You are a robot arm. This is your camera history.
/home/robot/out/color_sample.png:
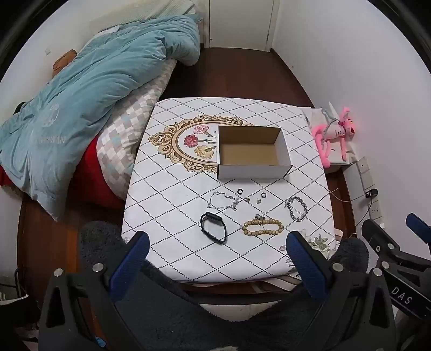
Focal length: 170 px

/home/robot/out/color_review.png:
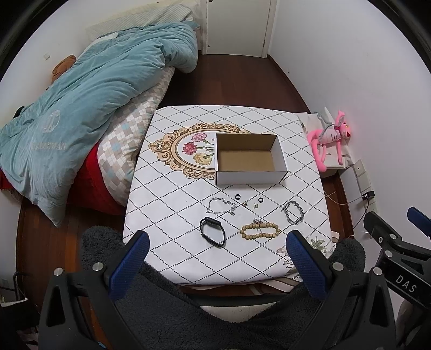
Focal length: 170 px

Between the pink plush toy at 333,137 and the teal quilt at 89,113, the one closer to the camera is the teal quilt.
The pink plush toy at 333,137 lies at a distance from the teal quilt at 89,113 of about 114.6 cm.
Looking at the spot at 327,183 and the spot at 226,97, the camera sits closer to the spot at 327,183.
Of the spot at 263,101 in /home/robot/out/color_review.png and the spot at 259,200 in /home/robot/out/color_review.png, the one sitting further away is the spot at 263,101 in /home/robot/out/color_review.png.
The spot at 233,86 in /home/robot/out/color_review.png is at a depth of 137.0 cm.
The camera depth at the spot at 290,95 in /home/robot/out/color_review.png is 137.6 cm.
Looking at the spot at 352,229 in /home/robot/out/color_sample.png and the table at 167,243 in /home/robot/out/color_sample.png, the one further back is the spot at 352,229 in /home/robot/out/color_sample.png.
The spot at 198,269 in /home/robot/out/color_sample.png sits 32.4 cm from the camera.
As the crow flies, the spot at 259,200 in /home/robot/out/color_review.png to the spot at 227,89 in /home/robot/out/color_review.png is 129.2 cm.
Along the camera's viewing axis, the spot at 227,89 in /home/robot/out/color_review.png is 133.8 cm out.
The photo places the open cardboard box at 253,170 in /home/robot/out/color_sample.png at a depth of 37.7 cm.
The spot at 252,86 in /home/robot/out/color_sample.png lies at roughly 127.8 cm from the camera.
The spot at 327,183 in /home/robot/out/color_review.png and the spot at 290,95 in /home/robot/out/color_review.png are 99.9 cm apart.
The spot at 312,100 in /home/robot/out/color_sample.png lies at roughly 108.9 cm from the camera.
